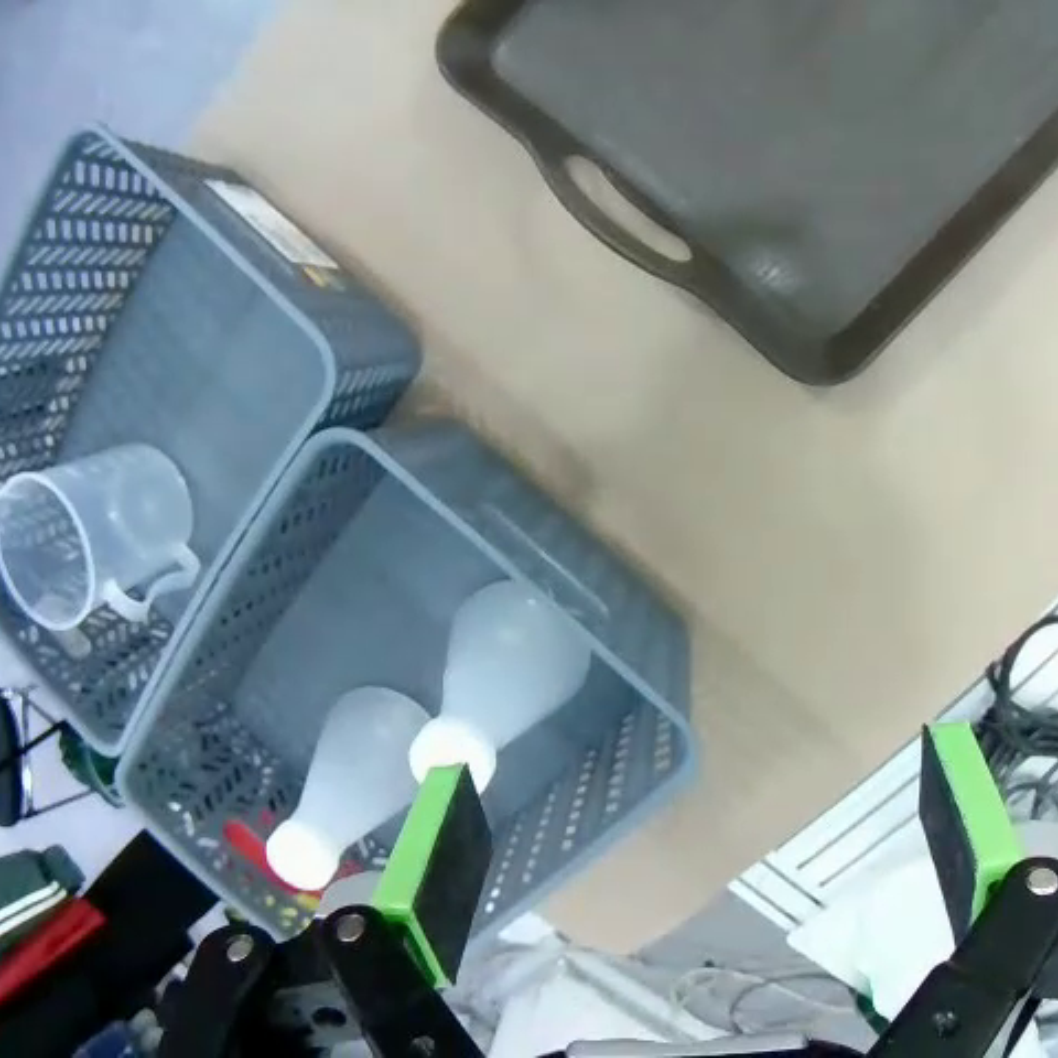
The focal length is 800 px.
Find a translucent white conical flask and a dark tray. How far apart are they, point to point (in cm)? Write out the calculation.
Translucent white conical flask: at (519, 660), depth ≈ 40.8 cm
Dark tray: at (832, 148), depth ≈ 37.3 cm
Offset in the image plane ≈ 31.1 cm
Depth offset = 40.8 - 37.3 = 3.5 cm
Total distance = √(offset in the image plane² + depth offset²) = √(31.1² + 3.5²) = 31.3 cm
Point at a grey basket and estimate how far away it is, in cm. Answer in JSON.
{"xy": [150, 318], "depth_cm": 45.1}
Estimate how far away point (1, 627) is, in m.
0.398
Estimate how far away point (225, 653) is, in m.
0.430
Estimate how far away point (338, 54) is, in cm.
39.3
